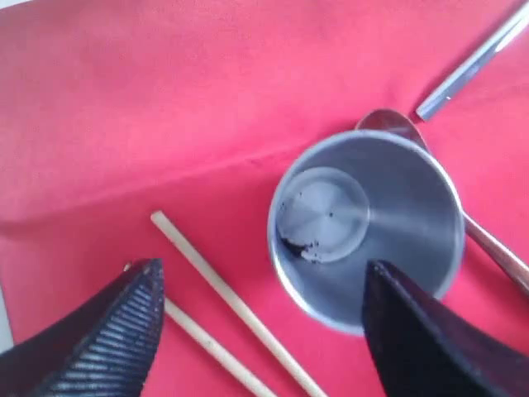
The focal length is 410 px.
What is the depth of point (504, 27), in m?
0.245
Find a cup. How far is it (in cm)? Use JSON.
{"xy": [364, 196], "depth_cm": 23.8}
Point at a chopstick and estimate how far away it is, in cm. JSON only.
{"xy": [159, 218], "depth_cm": 22.5}
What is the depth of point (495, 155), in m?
0.245
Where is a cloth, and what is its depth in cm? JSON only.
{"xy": [142, 107], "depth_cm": 22.1}
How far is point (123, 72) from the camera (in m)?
0.217
